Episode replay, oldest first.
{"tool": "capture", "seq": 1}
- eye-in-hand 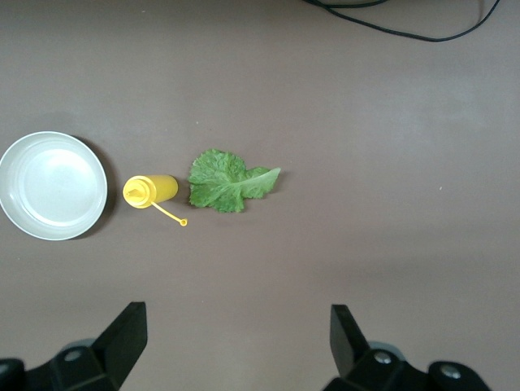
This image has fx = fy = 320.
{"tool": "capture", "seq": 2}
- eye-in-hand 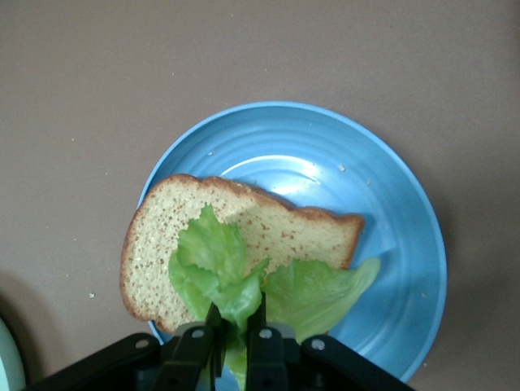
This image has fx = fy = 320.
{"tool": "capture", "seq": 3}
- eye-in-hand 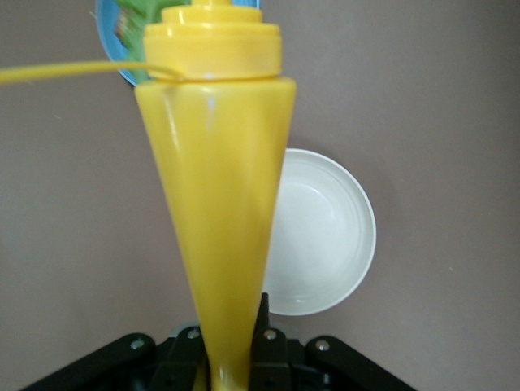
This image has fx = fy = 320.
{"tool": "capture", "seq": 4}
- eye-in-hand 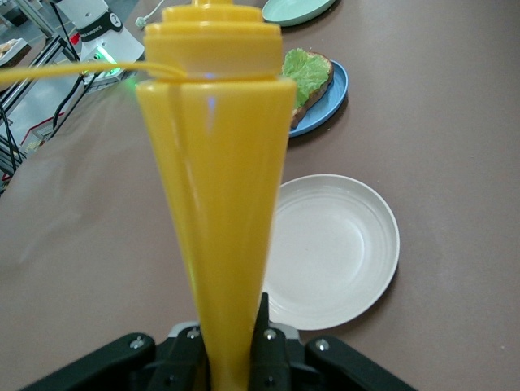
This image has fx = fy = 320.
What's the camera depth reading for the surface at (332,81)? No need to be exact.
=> 55 centimeters.
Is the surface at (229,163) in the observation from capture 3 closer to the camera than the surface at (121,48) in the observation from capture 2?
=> Yep.
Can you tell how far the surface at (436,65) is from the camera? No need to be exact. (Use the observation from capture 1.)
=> 58 centimeters.
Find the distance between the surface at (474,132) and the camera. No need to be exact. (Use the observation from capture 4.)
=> 40 centimeters.
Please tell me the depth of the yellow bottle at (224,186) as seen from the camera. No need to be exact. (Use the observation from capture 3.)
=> 9 centimeters.
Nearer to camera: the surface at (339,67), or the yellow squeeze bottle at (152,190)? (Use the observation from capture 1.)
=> The yellow squeeze bottle at (152,190).
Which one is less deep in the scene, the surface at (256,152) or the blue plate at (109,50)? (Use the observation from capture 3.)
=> The surface at (256,152).
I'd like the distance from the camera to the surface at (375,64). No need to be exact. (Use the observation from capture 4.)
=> 55 centimeters.
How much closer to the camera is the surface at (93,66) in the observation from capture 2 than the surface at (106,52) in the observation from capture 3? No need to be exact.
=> 10 centimeters.
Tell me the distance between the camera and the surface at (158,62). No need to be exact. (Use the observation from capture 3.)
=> 8 centimeters.
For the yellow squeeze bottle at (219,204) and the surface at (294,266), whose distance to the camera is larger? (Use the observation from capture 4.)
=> The surface at (294,266).
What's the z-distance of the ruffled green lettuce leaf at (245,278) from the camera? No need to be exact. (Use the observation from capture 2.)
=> 14 centimeters.
